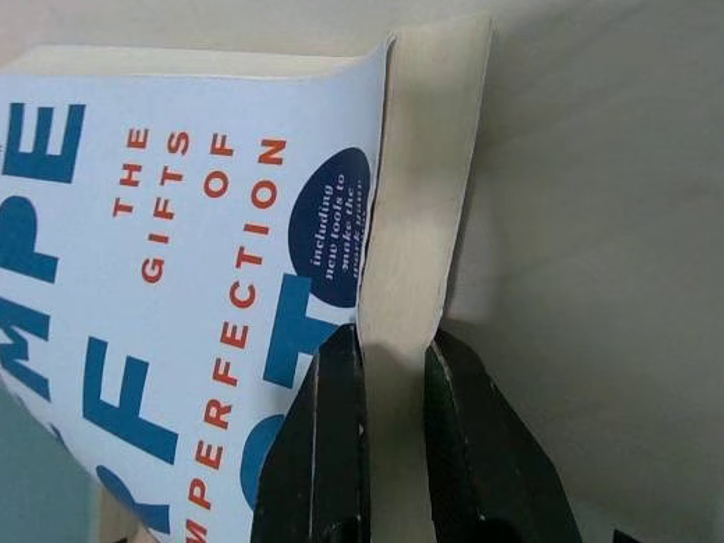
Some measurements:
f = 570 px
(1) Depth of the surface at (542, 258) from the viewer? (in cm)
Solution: Around 9.7 cm
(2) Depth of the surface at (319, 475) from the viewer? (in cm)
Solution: Around 6.8 cm
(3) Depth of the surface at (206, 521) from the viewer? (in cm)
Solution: Around 11.8 cm
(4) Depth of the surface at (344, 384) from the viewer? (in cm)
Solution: Around 8.1 cm
